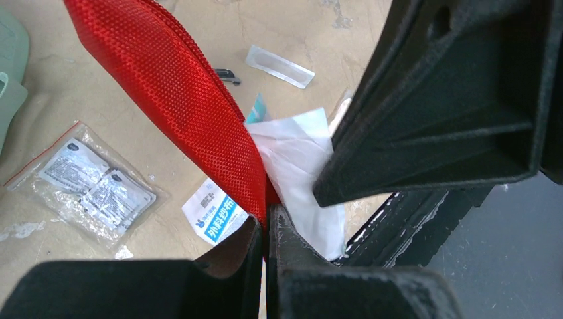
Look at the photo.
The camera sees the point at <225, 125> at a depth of 98 mm.
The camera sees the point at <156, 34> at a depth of 81 mm.
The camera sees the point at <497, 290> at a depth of 467 mm.
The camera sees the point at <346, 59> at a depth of 420 mm.
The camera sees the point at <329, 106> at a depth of 403 mm.
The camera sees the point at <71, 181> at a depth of 286 mm.
